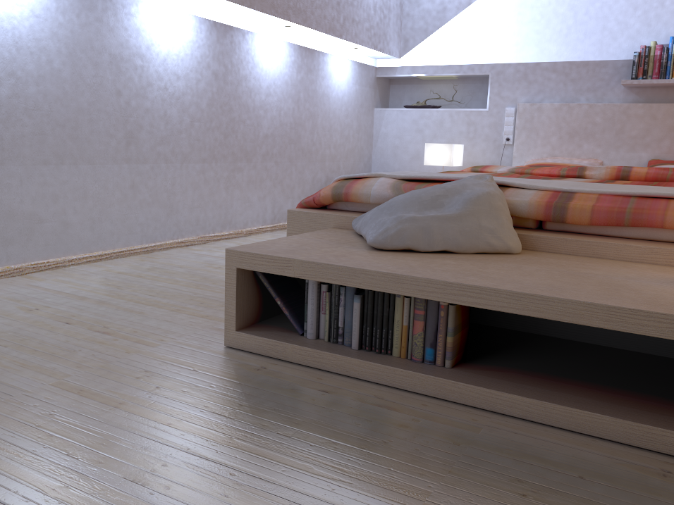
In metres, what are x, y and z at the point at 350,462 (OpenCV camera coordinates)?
(0.03, 0.42, 1.25)

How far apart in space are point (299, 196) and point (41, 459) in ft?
11.7

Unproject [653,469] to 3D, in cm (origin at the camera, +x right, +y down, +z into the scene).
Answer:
(64, 44, 128)

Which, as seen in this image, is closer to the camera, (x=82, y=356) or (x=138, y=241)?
(x=82, y=356)

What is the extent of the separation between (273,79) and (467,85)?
78.6 inches

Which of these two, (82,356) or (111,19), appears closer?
(82,356)

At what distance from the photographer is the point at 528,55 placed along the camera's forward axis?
4859mm

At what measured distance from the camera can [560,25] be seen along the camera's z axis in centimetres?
472

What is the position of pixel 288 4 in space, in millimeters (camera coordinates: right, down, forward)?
(-301, -1548, 3880)

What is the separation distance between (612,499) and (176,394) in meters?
0.99

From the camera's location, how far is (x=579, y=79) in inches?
185

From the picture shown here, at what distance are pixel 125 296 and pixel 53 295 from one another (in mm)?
271

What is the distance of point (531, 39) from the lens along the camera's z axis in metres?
4.83

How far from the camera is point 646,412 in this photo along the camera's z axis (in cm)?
142

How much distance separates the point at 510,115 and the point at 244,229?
2354mm

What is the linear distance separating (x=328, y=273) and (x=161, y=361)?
541 mm

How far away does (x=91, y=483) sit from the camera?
1137 mm

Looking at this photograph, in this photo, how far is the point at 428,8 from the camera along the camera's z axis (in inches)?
205

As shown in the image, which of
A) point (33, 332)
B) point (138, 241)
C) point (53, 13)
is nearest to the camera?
point (33, 332)

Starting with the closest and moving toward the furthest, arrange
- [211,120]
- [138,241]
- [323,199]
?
[323,199], [138,241], [211,120]

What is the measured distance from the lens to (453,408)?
153 cm

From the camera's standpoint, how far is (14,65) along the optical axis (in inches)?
103

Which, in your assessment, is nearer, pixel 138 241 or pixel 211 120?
pixel 138 241
